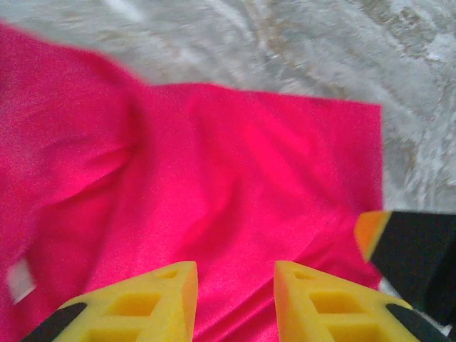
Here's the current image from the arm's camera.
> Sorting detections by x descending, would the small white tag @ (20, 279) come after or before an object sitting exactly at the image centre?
after
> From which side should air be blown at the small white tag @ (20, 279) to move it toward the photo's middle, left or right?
left
